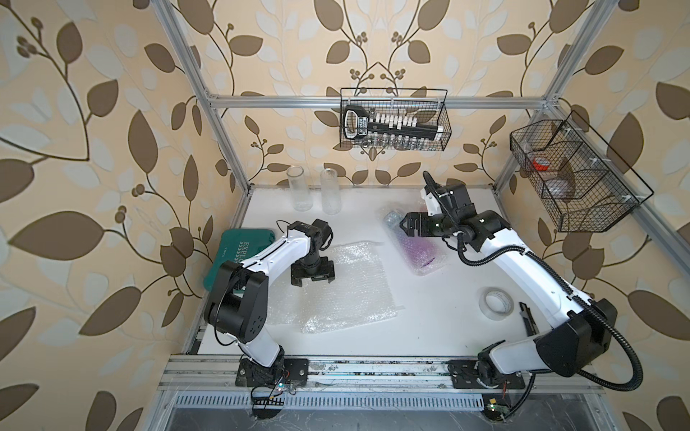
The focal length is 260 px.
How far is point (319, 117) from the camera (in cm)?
100.1
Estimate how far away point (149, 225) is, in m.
0.71
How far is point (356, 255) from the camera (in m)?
0.99
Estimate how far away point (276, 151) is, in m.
1.12
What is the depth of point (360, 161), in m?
1.15
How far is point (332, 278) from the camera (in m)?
0.80
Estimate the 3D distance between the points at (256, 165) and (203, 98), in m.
0.33
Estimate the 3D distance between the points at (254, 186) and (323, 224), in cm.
65.6
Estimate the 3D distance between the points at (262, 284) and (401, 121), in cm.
64.1
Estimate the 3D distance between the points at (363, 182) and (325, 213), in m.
0.25
